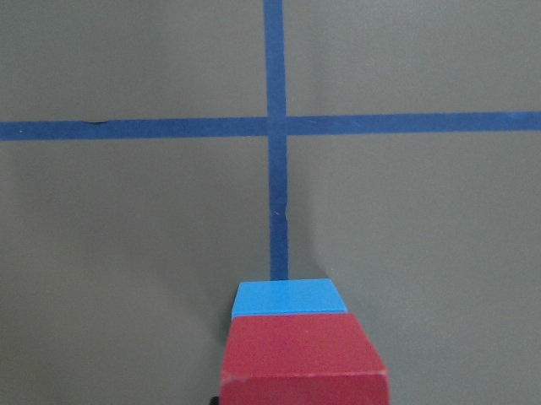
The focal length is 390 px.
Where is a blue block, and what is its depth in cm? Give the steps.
Location: (313, 303)
Edge pixels: (235, 300), (339, 295)
Span in pixels = √((339 - 235)² + (300 - 295)²) = 104 px
True span ≈ 4.9 cm
Depth = focal length × true span / span in pixels = 390 × 4.9 / 104 = 18.4 cm
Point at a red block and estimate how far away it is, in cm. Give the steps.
Location: (318, 359)
Edge pixels: (224, 359), (379, 359)
Span in pixels = 379 - 224 = 155 px
True span ≈ 4.9 cm
Depth = focal length × true span / span in pixels = 390 × 4.9 / 155 = 12.3 cm
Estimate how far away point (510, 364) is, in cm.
22.0
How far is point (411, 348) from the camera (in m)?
0.220
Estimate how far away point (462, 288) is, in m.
0.216
